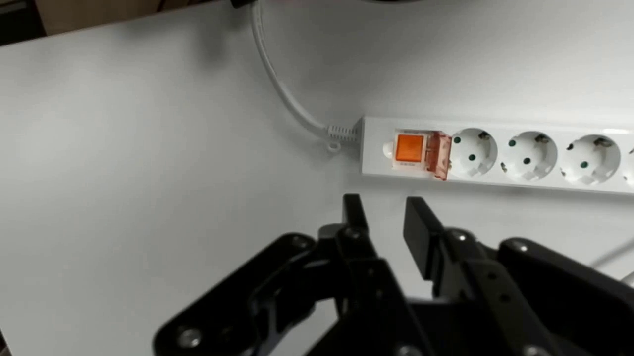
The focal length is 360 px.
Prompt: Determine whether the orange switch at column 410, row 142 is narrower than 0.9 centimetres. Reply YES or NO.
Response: NO

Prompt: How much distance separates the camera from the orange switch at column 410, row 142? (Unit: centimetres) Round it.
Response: 30 centimetres

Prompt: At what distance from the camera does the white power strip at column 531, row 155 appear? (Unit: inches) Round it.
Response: 12 inches

